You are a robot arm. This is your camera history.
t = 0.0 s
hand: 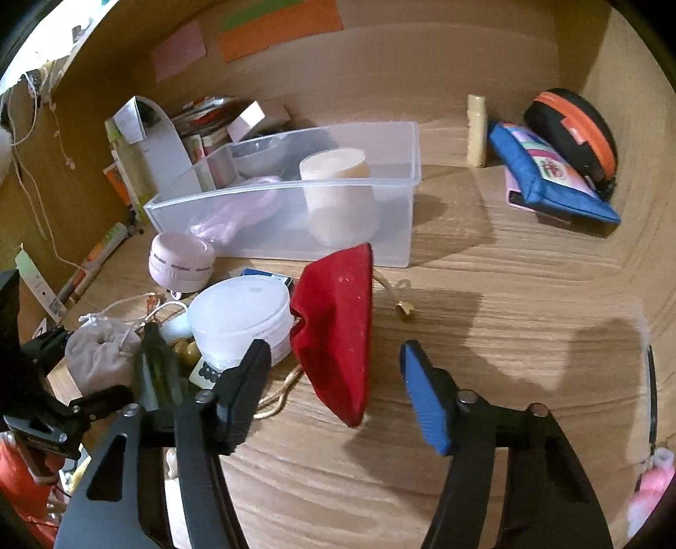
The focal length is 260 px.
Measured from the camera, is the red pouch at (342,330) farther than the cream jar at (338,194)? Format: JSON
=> {"answer": false}
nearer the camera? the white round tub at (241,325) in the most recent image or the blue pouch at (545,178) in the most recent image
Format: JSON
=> {"answer": "white round tub"}
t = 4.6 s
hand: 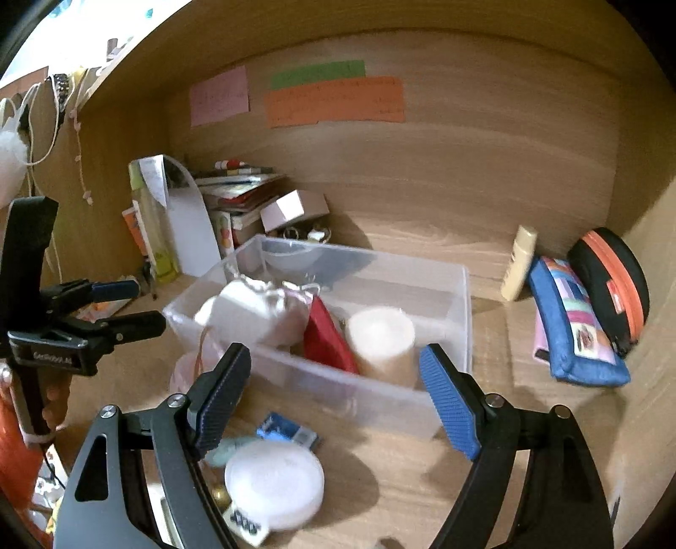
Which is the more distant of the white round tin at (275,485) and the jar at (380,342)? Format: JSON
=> {"answer": "jar"}
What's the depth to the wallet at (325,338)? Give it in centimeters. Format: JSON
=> {"answer_cm": 18.7}
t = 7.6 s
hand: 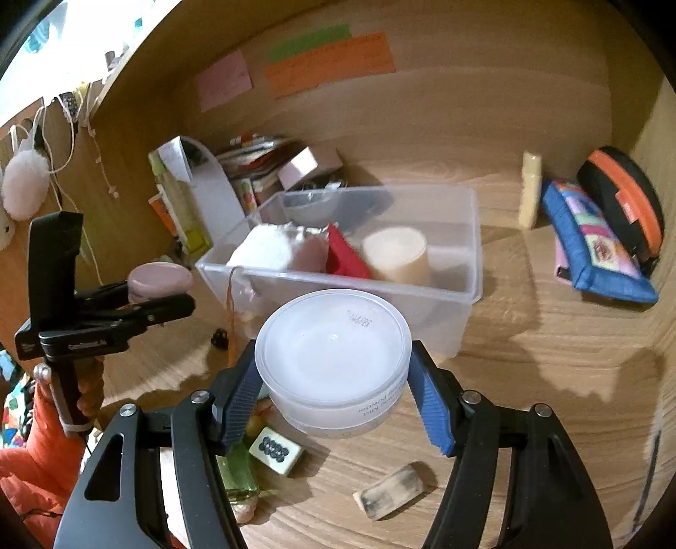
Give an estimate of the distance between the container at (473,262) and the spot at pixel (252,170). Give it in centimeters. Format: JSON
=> {"answer_cm": 31.4}
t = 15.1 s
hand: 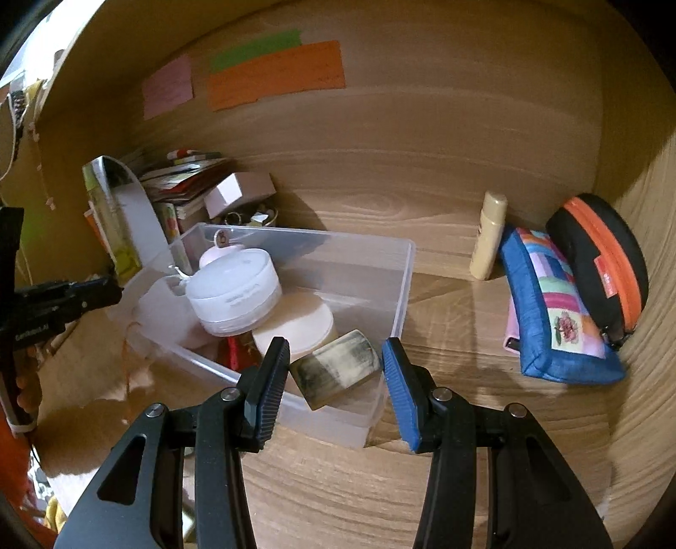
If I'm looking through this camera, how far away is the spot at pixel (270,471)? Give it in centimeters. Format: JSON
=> {"answer_cm": 14.4}
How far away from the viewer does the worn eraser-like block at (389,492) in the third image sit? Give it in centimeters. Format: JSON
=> {"answer_cm": 11.5}
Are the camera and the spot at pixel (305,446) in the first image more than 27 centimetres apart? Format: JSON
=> {"answer": false}
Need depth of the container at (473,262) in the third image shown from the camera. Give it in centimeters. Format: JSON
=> {"answer_cm": 16.0}
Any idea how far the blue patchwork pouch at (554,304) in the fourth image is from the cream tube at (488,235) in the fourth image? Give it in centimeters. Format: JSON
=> {"answer_cm": 10.9}
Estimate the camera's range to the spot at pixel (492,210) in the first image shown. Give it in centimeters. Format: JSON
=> {"answer_cm": 22.4}
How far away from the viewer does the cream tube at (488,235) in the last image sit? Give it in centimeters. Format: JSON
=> {"answer_cm": 23.7}
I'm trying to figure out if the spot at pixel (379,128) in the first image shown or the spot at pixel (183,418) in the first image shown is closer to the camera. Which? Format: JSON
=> {"answer": "spot at pixel (183,418) in the first image shown"}
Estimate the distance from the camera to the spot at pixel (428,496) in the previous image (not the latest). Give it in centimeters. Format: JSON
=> {"answer_cm": 11.2}
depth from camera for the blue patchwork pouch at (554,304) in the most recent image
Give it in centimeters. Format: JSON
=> {"answer_cm": 15.1}
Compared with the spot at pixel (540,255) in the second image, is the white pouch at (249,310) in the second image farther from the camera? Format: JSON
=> {"answer": false}
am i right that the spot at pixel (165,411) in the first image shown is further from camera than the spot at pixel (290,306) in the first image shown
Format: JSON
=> {"answer": false}
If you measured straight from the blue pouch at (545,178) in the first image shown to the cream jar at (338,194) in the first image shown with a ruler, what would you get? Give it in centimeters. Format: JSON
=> {"answer_cm": 18.4}
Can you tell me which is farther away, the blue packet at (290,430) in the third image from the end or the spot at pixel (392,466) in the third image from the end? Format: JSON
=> {"answer": "blue packet at (290,430) in the third image from the end"}
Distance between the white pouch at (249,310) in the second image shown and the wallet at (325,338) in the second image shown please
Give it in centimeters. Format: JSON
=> {"answer_cm": 6.4}
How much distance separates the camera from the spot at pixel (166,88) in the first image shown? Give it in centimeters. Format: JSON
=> {"answer_cm": 33.9}
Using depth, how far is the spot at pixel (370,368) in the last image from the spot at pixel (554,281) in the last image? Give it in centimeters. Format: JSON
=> {"answer_cm": 18.5}
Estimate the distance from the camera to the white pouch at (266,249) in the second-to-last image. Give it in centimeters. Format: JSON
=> {"answer_cm": 22.4}
